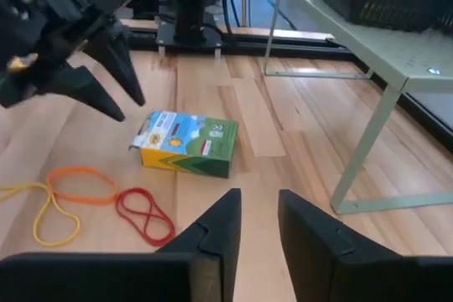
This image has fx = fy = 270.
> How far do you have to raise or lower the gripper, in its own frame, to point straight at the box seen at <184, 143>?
Down: 3.8cm
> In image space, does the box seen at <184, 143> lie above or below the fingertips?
Above
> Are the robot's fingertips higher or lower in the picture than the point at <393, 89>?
Lower
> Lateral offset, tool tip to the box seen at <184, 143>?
Left: 7.0cm
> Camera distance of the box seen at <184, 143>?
Roughly 29.5cm
